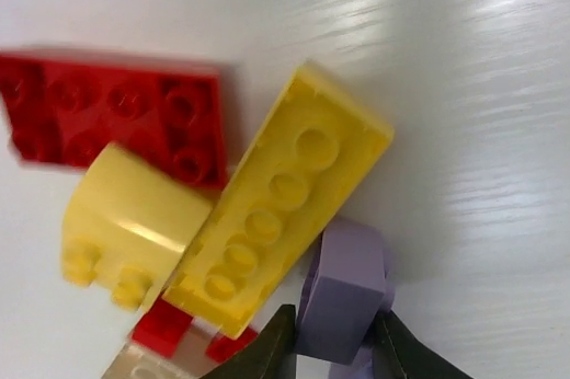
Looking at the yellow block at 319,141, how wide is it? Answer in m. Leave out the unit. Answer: 0.030
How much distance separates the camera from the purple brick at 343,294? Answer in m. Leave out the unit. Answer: 0.117
